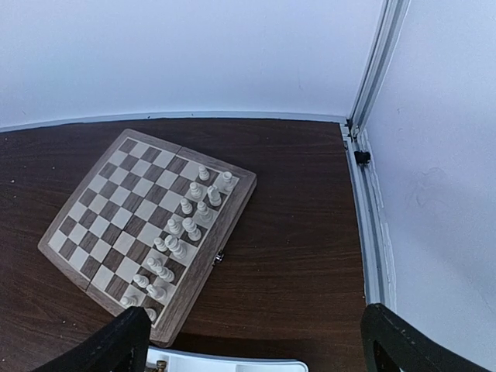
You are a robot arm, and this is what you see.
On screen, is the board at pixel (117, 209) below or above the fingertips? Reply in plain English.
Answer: In the frame, the board at pixel (117, 209) is above the fingertips.
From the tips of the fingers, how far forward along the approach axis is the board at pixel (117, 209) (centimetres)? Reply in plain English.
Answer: Only counting the approach direction, the board at pixel (117, 209) is forward of the fingertip plane by 26.8 cm.
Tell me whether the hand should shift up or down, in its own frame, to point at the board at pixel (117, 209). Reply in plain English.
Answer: To aim directly at the board at pixel (117, 209), the end effector must shift, in its own frame, down.
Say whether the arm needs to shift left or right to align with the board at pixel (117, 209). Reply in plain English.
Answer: Aligning the TCP with the board at pixel (117, 209) requires a shift to the left.
